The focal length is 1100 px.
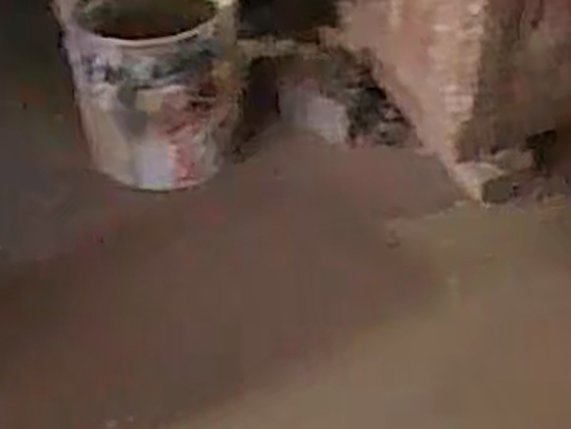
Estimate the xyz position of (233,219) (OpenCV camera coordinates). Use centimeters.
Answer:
(-8.4, 0.7, 174.9)

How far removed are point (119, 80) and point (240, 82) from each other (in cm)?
18.4

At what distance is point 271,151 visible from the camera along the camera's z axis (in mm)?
1697

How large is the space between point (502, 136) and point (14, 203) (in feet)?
2.626

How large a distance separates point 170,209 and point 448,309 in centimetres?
47.1

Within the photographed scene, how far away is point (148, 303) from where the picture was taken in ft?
5.875

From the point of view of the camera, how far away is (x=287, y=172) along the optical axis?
1714 millimetres

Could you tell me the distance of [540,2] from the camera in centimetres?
165.1

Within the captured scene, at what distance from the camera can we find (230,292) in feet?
5.789

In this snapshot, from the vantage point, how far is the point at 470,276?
1.672 meters

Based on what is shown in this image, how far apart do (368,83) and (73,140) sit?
498mm

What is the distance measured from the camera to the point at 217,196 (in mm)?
1744

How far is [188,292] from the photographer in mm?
1779

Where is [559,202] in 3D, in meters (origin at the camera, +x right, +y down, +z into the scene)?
(0.425, -0.020, 1.752)

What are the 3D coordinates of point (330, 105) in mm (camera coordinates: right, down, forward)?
(76, -189, 1906)

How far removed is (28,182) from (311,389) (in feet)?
1.922

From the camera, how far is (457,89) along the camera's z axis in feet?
5.642

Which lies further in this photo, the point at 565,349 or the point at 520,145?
the point at 520,145

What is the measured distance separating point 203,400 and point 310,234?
0.310 metres
